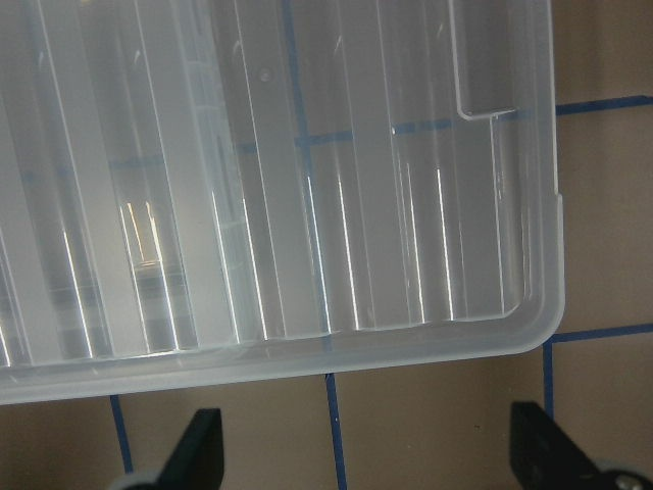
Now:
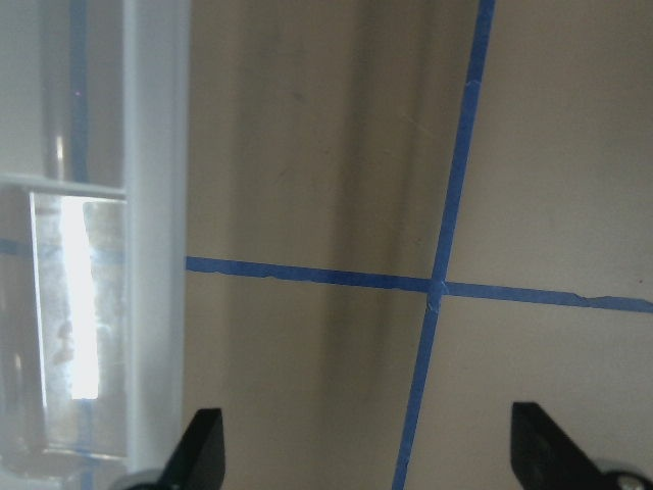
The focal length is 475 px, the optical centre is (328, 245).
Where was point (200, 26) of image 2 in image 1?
out of view
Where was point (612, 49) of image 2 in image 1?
out of view
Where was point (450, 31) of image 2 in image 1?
out of view
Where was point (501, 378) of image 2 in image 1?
[605, 172]
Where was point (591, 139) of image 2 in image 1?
out of view
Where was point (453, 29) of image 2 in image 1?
out of view
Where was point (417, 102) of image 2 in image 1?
out of view
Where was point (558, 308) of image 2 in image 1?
[634, 109]
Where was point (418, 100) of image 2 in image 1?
out of view
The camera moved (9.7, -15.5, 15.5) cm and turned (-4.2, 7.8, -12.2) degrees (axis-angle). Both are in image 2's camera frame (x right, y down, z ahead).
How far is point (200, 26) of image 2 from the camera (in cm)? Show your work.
In image 1: out of view, so can't triangulate
Estimated depth ≈ 27.8 cm
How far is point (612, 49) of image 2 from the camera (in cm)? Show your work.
In image 1: out of view, so can't triangulate
Estimated depth ≈ 29.7 cm
